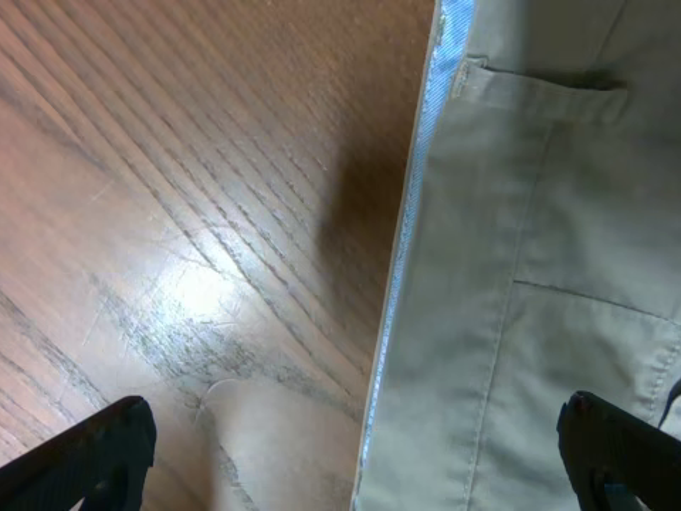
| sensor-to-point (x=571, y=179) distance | 167 mm |
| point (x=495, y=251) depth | 173 mm |
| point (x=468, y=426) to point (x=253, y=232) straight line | 118 mm |
